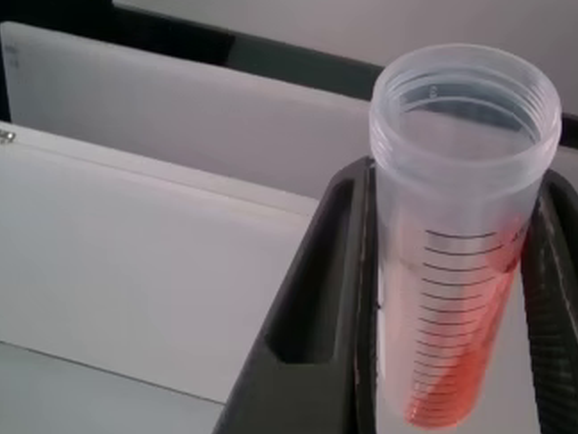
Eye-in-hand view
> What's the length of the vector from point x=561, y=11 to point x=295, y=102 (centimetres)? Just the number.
82.1
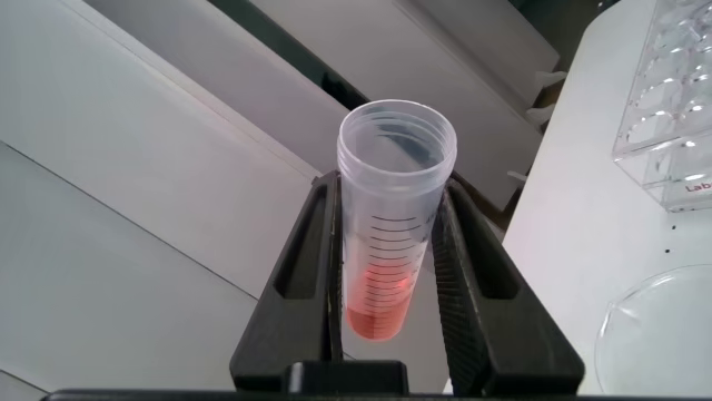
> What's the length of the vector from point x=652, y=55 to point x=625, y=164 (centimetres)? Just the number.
11.6
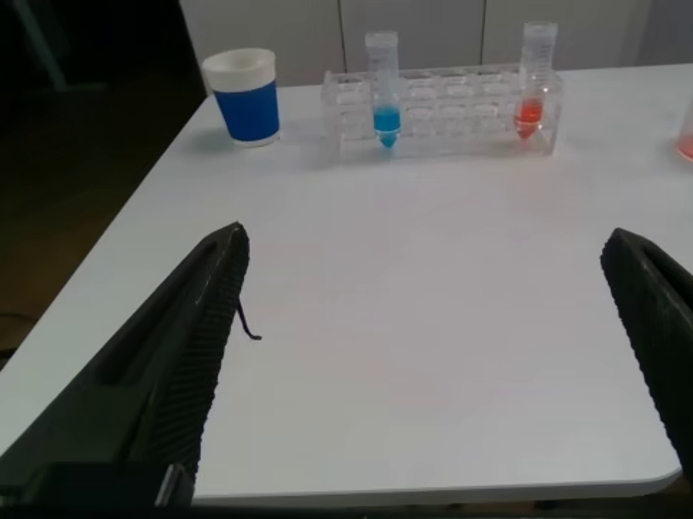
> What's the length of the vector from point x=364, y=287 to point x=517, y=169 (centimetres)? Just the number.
22.0
